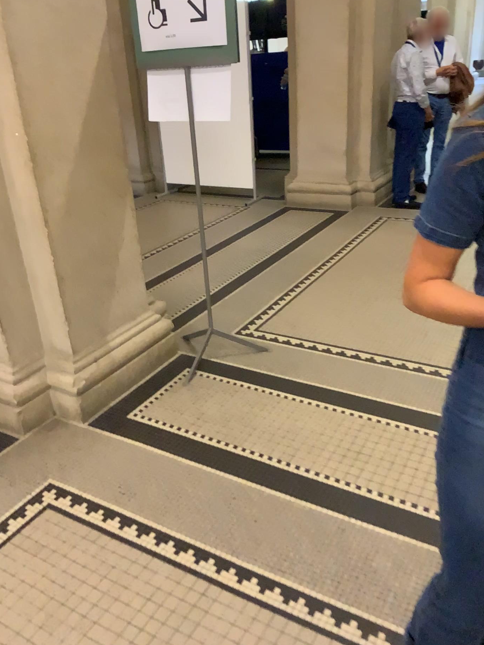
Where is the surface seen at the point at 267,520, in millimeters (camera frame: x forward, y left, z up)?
(1949, -88, -681)

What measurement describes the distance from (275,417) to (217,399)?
32cm

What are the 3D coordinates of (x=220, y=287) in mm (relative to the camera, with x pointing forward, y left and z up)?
(3915, 151, 239)

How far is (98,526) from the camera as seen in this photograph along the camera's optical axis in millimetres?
1964

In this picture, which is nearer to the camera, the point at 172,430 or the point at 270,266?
the point at 172,430

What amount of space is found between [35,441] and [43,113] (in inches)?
53.3

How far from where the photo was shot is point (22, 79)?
6.80 feet

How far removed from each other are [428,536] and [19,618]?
4.17ft

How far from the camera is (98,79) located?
2.38 meters

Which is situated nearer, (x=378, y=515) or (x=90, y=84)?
(x=378, y=515)

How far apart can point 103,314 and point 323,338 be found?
1.21 m

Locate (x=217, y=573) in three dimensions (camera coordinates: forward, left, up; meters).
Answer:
(1.75, 0.08, -0.78)

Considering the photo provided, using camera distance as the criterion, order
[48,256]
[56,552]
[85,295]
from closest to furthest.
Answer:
[56,552] → [48,256] → [85,295]

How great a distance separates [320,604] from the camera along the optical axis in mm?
1626

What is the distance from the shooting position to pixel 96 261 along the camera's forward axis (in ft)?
8.42

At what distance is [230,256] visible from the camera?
14.7ft

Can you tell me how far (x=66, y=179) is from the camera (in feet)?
7.63

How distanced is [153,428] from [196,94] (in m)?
1.49

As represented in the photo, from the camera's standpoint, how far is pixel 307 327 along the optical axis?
3287mm

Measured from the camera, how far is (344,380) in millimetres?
2749

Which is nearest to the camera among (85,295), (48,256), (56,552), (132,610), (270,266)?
(132,610)

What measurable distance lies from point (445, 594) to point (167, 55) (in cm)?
226

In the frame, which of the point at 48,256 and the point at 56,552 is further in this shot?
the point at 48,256
